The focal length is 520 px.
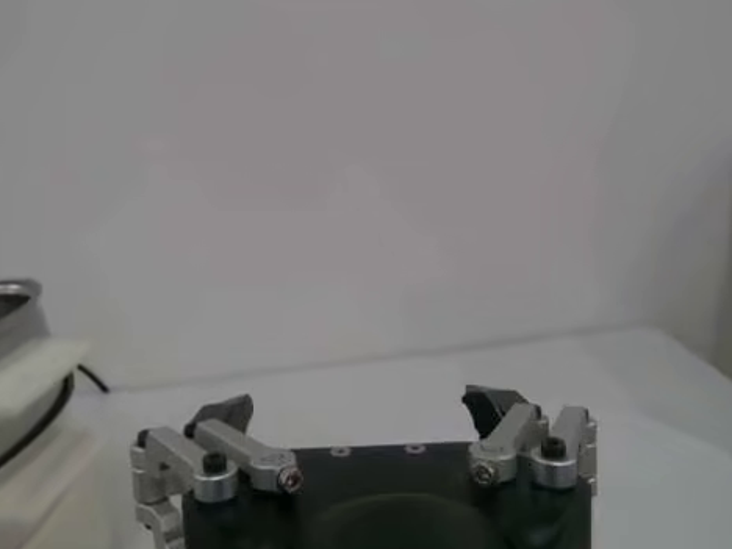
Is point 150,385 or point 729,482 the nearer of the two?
point 729,482

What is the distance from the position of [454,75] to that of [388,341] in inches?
12.59

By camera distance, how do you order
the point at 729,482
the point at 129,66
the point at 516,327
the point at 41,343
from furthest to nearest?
the point at 516,327 > the point at 129,66 > the point at 729,482 > the point at 41,343

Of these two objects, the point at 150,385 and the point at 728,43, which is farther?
the point at 150,385

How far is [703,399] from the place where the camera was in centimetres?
49.9

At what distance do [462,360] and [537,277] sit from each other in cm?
13.5

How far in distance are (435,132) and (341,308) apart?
9.26 inches

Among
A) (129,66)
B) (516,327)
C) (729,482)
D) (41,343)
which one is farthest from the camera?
(516,327)

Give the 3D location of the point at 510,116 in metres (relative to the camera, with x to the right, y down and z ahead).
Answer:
(0.157, -0.173, 0.578)

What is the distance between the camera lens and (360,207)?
0.604m

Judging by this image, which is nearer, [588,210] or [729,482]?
[729,482]

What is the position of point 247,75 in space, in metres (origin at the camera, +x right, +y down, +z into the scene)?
(-0.128, -0.214, 0.552)

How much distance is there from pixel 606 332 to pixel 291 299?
39.1cm

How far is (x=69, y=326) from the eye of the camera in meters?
0.640

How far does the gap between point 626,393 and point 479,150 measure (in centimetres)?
29.3

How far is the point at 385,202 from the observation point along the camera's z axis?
603 mm

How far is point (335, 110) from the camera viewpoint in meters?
0.568

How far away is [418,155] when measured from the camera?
58.7cm

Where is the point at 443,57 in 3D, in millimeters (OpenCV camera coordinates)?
(81, -230, 555)

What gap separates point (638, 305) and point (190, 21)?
61.4 cm

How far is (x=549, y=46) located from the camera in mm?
557

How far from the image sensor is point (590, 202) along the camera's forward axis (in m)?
0.613

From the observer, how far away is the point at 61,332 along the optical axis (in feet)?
2.107
